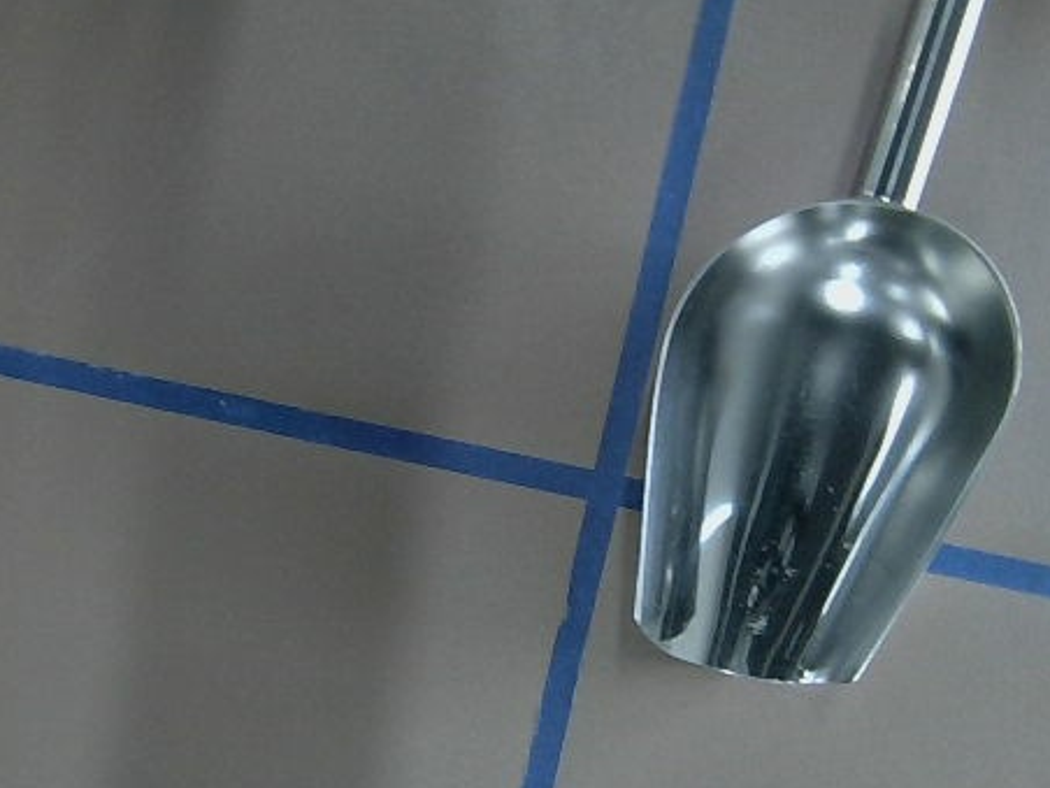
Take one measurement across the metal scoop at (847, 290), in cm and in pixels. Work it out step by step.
Real span ≈ 8.6 cm
Opposite edges: (739, 237), (1018, 376)
Span in the image = √((1018 - 739)² + (376 - 237)²) = 312 px
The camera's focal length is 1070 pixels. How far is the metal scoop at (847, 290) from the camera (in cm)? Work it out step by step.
Depth = focal length × real span / span in the image = 1070 × 8.6 / 312 = 29.5 cm
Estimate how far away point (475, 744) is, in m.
0.351
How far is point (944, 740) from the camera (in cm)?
34.4
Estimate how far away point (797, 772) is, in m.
0.347
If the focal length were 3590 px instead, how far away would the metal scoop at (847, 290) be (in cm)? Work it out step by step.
Depth = focal length × real span / span in the image = 3590 × 8.6 / 312 = 99.0 cm
